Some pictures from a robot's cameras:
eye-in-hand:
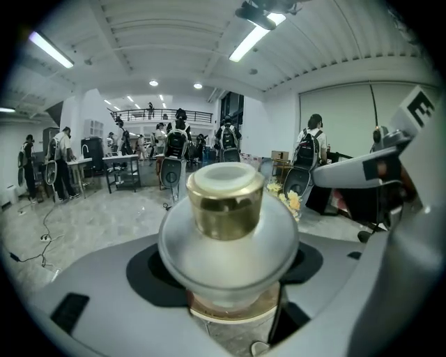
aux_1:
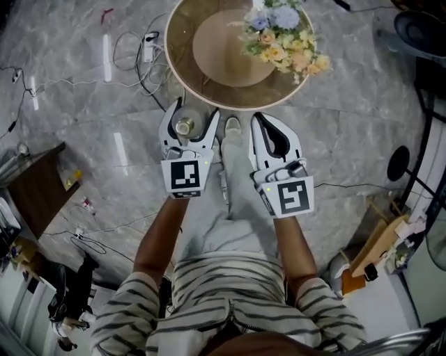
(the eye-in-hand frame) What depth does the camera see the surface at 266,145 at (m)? Roughly 3.06 m.
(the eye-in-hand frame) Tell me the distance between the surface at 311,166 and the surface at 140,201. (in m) Roughly 2.57 m.
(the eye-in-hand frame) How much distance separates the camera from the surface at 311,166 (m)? Roughly 1.00 m.
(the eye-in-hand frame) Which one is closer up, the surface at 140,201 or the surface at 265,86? The surface at 140,201.
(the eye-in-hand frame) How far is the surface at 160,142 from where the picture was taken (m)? Roughly 3.05 m.
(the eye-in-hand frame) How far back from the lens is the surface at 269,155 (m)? Roughly 2.96 m.
